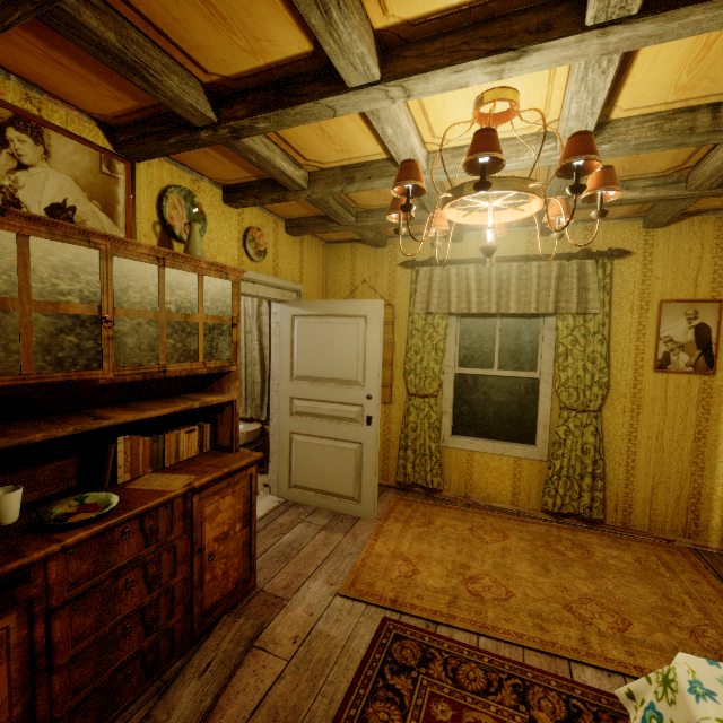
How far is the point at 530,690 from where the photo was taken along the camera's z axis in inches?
72.3

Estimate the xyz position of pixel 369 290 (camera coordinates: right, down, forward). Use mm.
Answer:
(100, -832, 4258)

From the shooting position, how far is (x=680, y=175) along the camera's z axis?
2428 millimetres

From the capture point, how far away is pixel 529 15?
124 centimetres

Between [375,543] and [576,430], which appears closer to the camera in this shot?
[375,543]

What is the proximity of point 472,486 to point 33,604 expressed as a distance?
3586 mm

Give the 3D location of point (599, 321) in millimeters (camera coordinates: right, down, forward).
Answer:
(2155, -363, 3275)

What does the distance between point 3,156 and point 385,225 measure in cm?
251

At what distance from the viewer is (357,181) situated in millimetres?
2414

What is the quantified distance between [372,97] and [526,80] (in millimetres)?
694

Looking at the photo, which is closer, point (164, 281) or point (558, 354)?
point (164, 281)

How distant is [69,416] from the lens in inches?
68.4

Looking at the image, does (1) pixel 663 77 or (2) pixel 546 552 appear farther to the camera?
(2) pixel 546 552

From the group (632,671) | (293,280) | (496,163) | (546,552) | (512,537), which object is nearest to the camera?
(496,163)

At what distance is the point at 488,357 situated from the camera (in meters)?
3.88

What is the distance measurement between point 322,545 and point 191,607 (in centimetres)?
124

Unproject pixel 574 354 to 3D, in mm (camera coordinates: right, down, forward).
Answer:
(1992, -69, 3381)

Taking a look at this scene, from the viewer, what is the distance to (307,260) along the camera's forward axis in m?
4.07

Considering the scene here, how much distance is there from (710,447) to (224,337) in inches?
161

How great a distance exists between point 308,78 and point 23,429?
1.91m

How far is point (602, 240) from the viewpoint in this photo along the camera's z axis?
3.35m

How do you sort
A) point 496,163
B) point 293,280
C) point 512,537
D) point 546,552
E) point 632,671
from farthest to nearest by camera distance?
point 293,280 → point 512,537 → point 546,552 → point 632,671 → point 496,163

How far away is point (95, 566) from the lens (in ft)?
5.07
